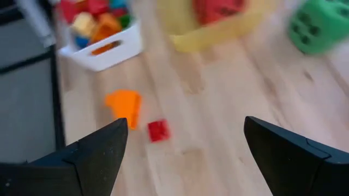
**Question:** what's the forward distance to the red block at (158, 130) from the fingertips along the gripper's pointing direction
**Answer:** 0.157 m

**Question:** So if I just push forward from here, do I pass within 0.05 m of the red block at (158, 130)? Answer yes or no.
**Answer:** no

